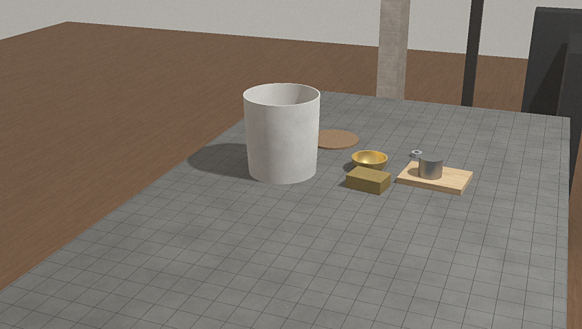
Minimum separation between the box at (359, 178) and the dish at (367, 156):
0.4 in
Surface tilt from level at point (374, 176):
0 deg
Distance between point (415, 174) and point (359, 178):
3.8 in
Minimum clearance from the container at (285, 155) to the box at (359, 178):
2.4 in
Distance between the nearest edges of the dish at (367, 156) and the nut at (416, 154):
2.6 in
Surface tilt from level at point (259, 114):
89 deg
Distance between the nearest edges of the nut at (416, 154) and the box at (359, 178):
4.7 in
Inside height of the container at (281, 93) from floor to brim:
4.6 in
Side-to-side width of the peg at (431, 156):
1.4 in
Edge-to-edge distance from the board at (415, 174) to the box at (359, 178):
0.6 in
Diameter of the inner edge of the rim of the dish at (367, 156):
2.0 in
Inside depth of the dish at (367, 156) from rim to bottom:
0.7 in
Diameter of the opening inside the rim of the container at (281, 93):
4.5 in
